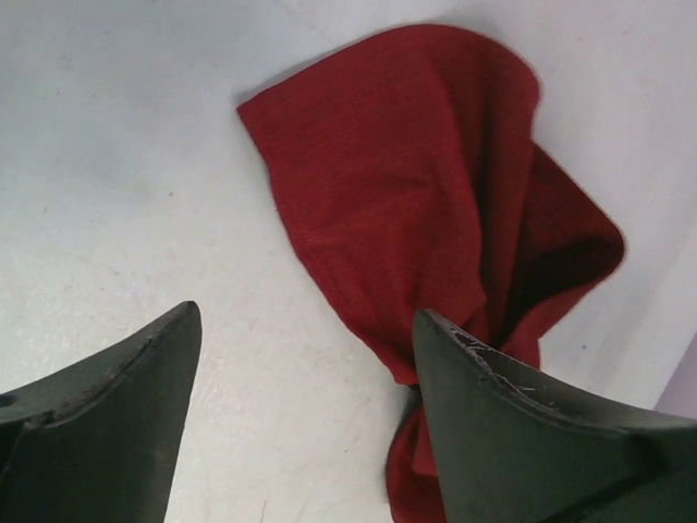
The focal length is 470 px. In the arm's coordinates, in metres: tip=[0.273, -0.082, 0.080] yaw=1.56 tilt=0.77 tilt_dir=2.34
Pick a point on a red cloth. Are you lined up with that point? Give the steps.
Red cloth: at (438, 217)
Spot straight below the gripper: (213, 255)
Error right in the picture ≈ 0.109 m
Error up in the picture ≈ 0.006 m
Picture right, in the arm's axes = (cos(yaw), sin(yaw)) = (cos(1.56), sin(1.56)) = (0.011, 1.000)
Picture up, in the arm's axes = (-sin(yaw), cos(yaw)) = (-1.000, 0.011)
Move = error right × picture right + error up × picture up = 0.109 × (0.011, 1.000) + 0.006 × (-1.000, 0.011) = (-0.005, 0.109) m
Goal = tip + move = (0.273, -0.082) + (-0.005, 0.109) = (0.268, 0.027) m
Length of the move = √((-0.005)² + 0.109²) = 0.109 m
Lined up (within 0.02 m)? 0.109 ≥ 0.02, so no
